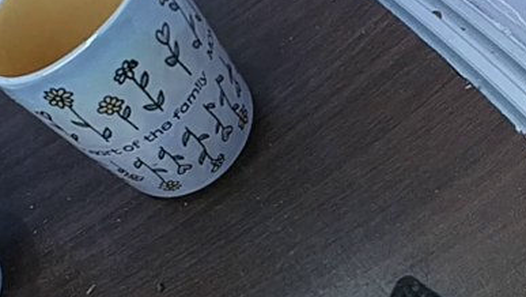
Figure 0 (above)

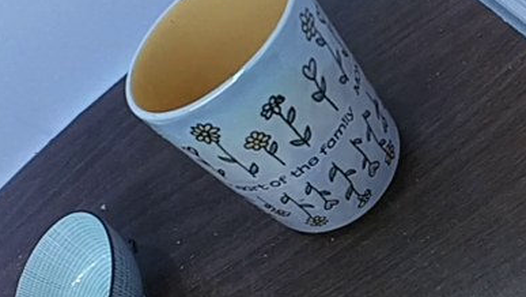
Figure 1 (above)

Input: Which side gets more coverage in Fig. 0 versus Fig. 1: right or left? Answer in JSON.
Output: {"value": "right"}
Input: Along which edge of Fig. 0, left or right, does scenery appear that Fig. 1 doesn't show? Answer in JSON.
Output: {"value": "right"}
